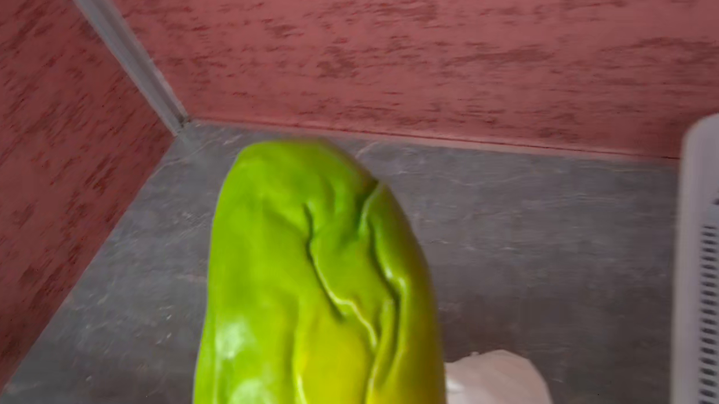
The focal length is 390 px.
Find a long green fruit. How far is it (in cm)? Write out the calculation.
Location: (320, 382)
Edge pixels: (196, 375), (443, 377)
Size in the image = √((443 - 196)² + (377 - 375)²) = 247 px
Physical size ≈ 4.9 cm
Depth = focal length · physical size / size in the image = 390 · 4.9 / 247 = 7.7 cm
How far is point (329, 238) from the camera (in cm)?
7.9
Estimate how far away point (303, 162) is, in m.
0.088
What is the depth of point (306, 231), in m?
0.080
